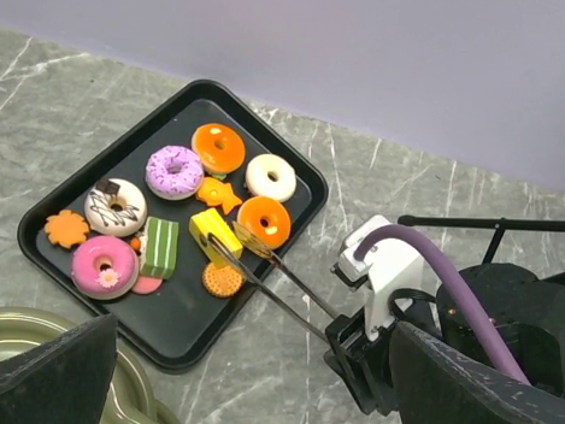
[request] Of the black tray and the pink donut at (105, 265), which sits deeper in the scene?
[reply] black tray
[request] Please estimate the real-world length of the green pastry at (162, 246), taking its longest visible dimension. Give it in inches. A rough figure will do. Digits only.
[reply] 3
[request] What's the 3D distance the yellow pastry at (207, 229) to the black tray at (299, 229)? Give it in inches. A rough figure will do. Digits only.
[reply] 5
[request] Estimate the pink donut at (105, 265)'s real width, not how big it looks in the image. Give it in inches. A rough figure will do. Digits only.
[reply] 3
[request] what is distance between the green pastry at (162, 246) and the white donut at (271, 176)
Give it in inches. A rough figure will do. Digits only.
[reply] 7
[request] Width of the green pastry at (162, 246) greater than 2.4 inches?
[reply] no
